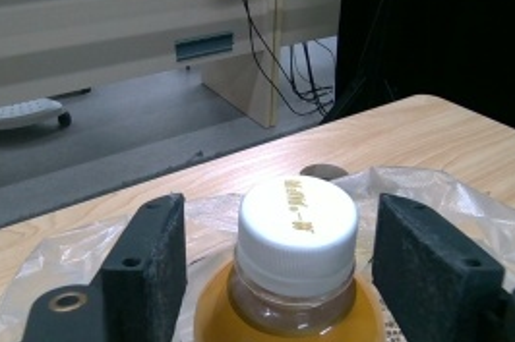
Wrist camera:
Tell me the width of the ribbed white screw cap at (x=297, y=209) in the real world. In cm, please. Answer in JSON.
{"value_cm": 2.7}
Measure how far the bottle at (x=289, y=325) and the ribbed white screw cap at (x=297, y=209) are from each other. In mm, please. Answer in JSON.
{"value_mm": 30}
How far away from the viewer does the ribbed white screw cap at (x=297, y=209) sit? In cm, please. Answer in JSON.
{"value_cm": 10.2}
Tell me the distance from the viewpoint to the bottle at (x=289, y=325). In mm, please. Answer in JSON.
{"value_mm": 107}
